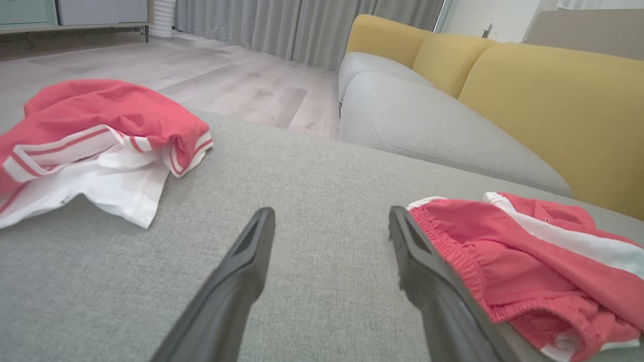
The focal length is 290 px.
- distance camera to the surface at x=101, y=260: 18.4cm
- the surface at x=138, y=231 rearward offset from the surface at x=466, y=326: 14.9cm
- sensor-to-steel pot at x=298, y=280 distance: Not in this picture
